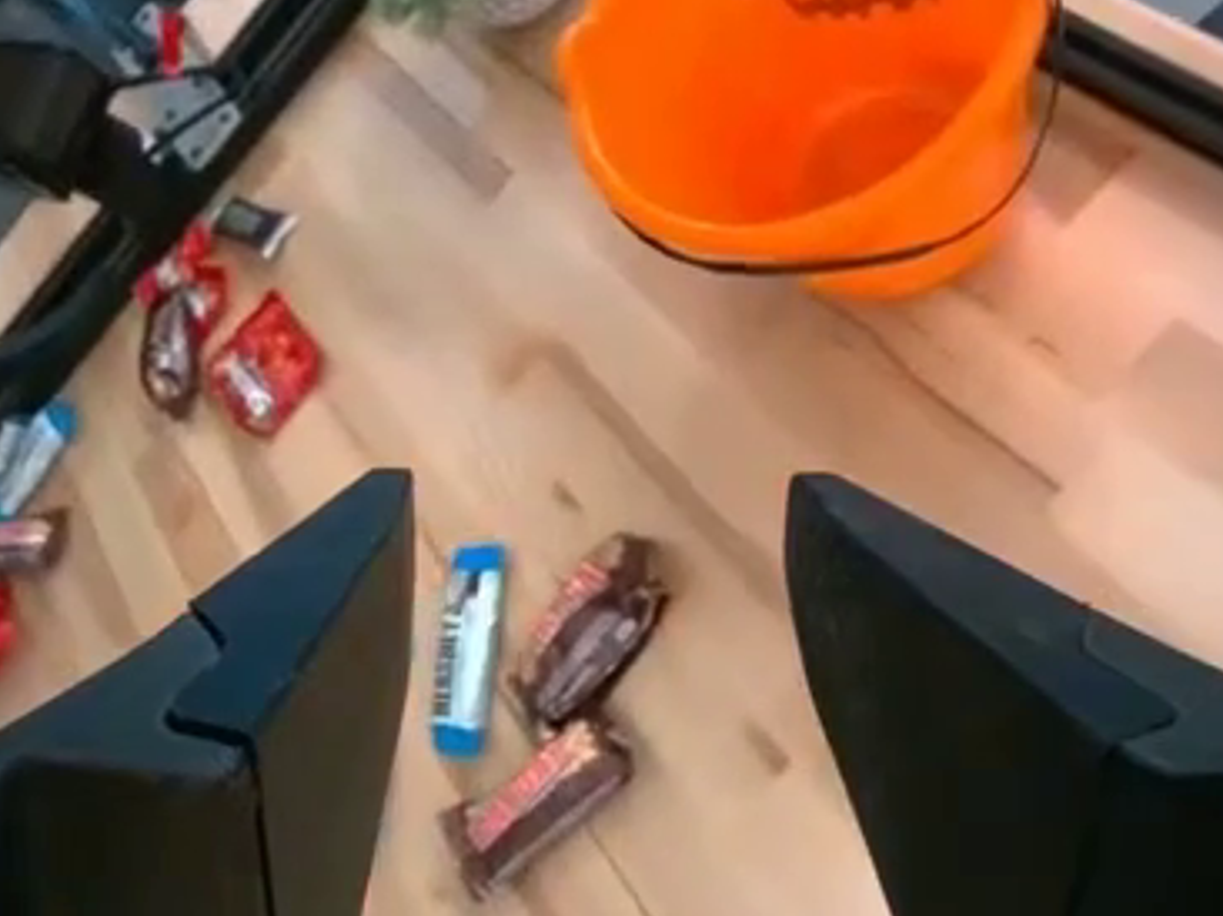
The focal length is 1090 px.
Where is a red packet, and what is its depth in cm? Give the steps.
Position in the image: (268, 366)
Edge pixels: (229, 413), (302, 326)
Apparent span = √((302 − 229)² + (413 − 326)²) = 114 px
True span ≈ 7.1 cm
Distance from the camera = focal length × true span / apparent span = 1090 × 7.1 / 114 = 67.9 cm
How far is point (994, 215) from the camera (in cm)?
42.6
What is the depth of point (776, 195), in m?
0.482
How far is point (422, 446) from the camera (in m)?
0.573
